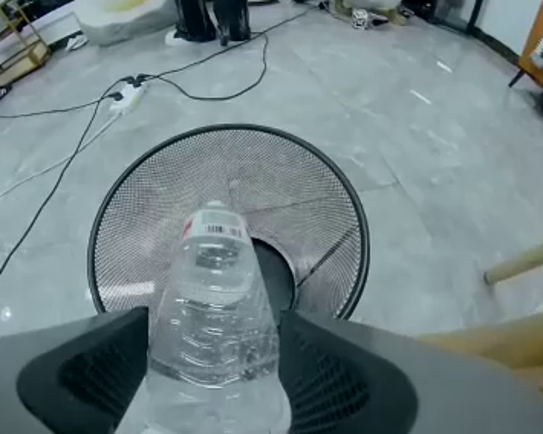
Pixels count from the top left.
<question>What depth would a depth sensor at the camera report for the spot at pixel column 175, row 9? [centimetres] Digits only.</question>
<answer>115.5</answer>
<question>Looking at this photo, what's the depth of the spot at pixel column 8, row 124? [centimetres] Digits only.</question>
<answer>69.9</answer>
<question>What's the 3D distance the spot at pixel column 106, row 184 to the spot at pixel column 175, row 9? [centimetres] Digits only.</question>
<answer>150.1</answer>
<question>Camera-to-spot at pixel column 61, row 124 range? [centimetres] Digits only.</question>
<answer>66.2</answer>
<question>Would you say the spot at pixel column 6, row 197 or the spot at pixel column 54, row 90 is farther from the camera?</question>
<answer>spot at pixel column 54, row 90</answer>
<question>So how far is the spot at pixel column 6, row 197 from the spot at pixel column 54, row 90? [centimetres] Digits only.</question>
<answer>81.5</answer>
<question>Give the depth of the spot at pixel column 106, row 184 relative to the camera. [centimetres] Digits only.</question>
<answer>51.6</answer>
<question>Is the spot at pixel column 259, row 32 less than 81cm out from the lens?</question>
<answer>No.</answer>
